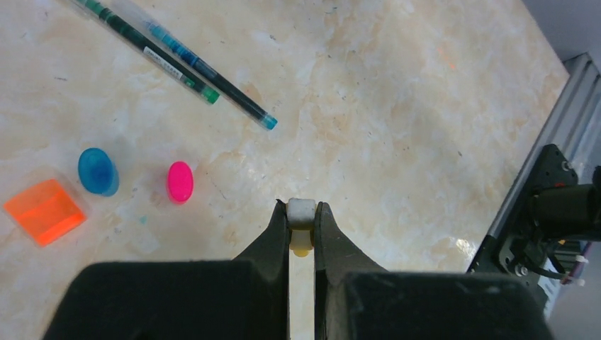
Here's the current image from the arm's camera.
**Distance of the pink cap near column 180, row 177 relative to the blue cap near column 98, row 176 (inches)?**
Approximately 1.7 inches

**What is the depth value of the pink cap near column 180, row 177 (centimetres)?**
Approximately 19.0 centimetres

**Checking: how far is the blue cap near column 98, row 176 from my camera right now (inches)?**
Approximately 6.9 inches

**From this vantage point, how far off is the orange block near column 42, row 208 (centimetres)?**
Approximately 17.2 centimetres

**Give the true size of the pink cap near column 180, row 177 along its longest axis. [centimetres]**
Approximately 2.7 centimetres

